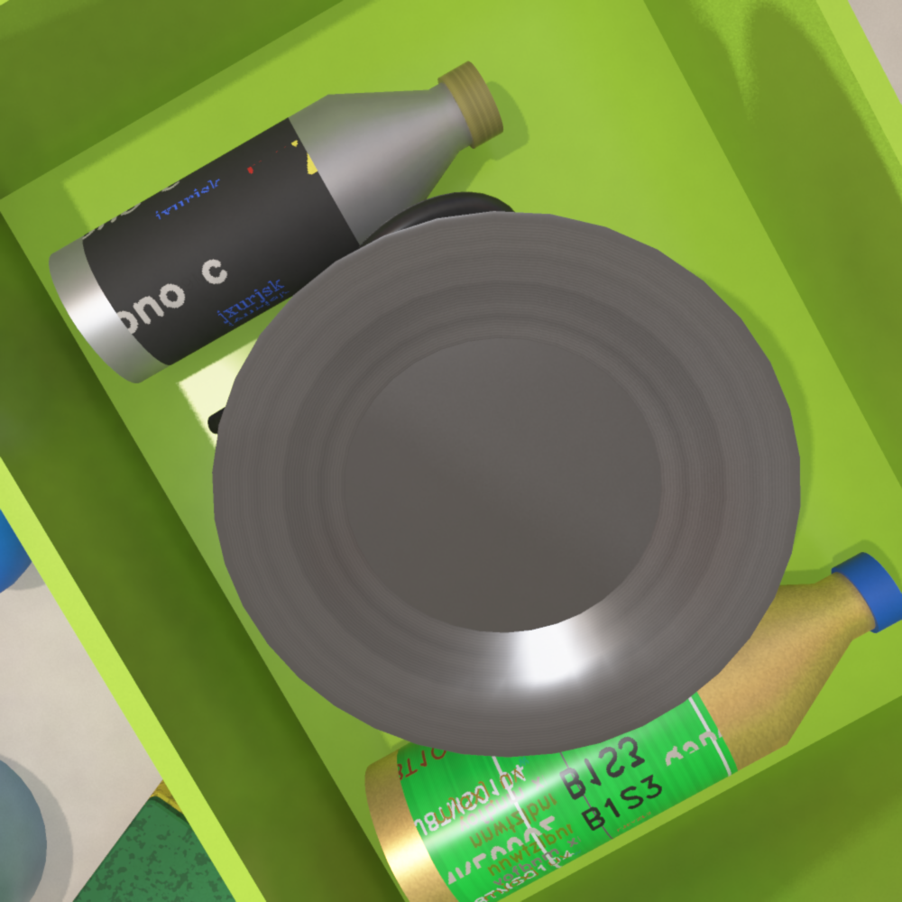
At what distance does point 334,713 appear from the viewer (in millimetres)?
405

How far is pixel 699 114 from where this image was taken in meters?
0.39

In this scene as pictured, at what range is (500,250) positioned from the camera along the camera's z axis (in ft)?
0.90

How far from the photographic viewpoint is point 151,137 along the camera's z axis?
0.39 metres

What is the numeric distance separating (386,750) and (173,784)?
0.447 ft

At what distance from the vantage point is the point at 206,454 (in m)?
0.40

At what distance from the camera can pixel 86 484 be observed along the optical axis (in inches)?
12.86

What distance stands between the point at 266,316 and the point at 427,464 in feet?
0.41

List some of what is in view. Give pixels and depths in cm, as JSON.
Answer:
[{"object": "bottle", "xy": [263, 219], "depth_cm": 33.2}]

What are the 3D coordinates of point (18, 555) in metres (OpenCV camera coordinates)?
(-0.172, 0.041, 0.360)

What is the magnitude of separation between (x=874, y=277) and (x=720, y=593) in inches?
4.98

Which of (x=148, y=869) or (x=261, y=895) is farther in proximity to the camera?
(x=148, y=869)

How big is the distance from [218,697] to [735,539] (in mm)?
195

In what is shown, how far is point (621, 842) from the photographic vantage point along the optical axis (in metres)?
0.41

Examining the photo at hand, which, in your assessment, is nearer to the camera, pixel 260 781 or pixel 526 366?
pixel 526 366

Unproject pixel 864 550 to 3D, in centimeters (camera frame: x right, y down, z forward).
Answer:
(18.3, 4.4, 40.0)

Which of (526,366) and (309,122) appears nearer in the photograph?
(526,366)

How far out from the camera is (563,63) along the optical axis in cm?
38.6
